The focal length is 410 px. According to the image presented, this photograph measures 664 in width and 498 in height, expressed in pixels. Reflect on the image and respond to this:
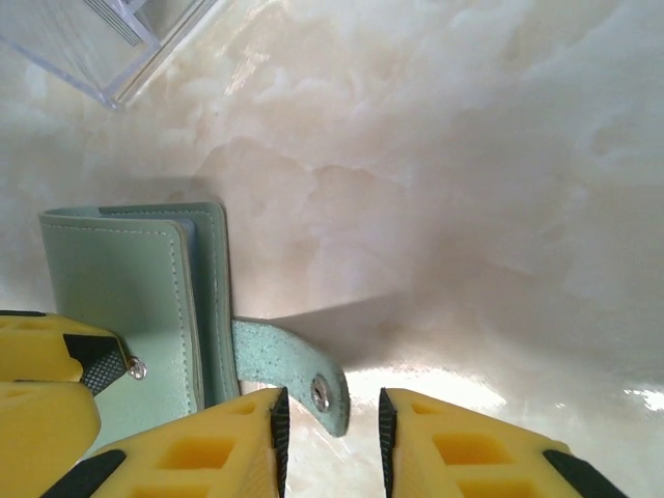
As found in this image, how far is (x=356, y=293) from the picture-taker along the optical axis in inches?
4.87

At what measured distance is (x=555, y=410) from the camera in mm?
107

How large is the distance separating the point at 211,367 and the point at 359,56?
0.359 ft

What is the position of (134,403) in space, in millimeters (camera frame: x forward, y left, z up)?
(147, 72, -54)

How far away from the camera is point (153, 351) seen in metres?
0.13

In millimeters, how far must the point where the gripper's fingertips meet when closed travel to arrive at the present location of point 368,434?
45

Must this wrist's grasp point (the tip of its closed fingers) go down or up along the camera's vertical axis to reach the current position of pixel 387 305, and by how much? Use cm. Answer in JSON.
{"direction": "up", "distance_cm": 2.0}

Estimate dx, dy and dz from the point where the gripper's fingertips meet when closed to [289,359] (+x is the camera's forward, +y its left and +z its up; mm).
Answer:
(39, 14, 1)

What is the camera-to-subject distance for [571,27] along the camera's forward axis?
0.09 m

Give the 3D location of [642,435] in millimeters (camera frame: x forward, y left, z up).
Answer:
(100, -77, -45)

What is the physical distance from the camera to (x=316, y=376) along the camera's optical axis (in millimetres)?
126

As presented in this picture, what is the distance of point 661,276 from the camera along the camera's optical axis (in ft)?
0.31

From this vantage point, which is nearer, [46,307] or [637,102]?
[637,102]

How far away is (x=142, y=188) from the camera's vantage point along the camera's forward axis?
0.15 metres

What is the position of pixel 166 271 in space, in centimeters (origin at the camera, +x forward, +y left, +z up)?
(12.4, 5.1, -0.5)

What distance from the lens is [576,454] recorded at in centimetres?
10.7

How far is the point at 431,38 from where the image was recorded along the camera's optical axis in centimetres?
10.4

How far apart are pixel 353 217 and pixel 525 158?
0.157 ft

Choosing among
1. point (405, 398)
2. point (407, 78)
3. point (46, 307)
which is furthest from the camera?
point (46, 307)

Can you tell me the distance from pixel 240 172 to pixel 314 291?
45mm

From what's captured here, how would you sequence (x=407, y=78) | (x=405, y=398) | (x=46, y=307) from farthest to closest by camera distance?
(x=46, y=307), (x=407, y=78), (x=405, y=398)

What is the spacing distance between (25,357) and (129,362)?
30 millimetres

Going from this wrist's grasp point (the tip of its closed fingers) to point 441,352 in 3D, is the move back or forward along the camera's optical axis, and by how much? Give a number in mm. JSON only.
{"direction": "forward", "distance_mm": 23}

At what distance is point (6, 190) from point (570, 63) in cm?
22.1

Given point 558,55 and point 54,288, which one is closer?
point 558,55

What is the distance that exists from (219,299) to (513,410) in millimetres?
96

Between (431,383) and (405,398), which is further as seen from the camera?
(431,383)
